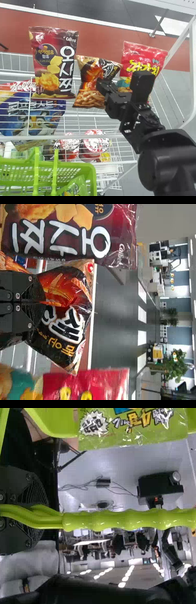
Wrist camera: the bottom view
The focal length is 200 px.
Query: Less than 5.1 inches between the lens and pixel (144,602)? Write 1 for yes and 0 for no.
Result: 0
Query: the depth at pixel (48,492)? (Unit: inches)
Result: 51.9
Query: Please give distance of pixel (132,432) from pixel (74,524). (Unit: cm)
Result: 20.4
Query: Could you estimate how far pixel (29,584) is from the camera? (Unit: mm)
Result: 1229
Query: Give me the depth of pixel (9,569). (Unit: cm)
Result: 125.3
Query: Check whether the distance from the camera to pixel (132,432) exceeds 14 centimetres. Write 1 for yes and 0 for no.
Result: 1
